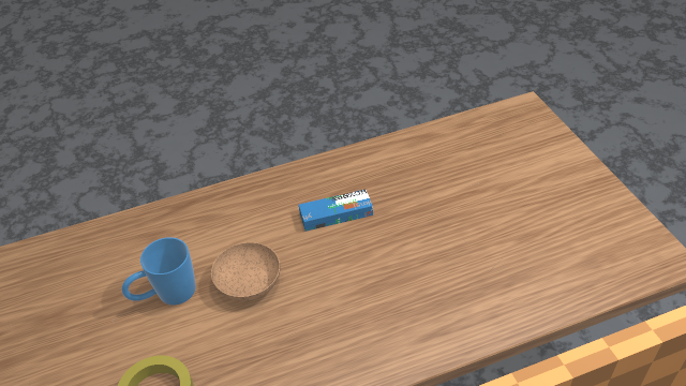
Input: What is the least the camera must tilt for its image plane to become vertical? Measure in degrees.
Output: About 45 deg
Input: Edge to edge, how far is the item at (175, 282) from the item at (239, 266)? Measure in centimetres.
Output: About 2.8 centimeters
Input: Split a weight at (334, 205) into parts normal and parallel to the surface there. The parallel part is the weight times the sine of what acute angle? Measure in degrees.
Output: About 0 deg
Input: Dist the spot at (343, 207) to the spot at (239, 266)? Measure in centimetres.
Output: About 20.5 centimeters
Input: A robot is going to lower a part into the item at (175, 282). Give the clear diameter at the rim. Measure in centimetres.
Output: About 7.0 centimeters
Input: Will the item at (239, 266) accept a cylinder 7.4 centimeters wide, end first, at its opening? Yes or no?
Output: Yes
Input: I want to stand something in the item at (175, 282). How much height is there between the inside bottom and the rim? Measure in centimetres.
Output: About 7.9 centimeters
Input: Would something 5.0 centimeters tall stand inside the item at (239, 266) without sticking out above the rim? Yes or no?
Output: No
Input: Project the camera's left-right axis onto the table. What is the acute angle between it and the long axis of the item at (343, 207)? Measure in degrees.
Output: About 15 deg
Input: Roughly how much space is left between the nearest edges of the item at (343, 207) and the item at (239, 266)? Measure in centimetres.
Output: About 8.2 centimeters
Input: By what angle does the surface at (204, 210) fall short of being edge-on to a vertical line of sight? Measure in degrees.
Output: About 90 deg
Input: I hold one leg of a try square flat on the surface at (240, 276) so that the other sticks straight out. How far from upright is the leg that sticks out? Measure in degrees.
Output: About 0 deg
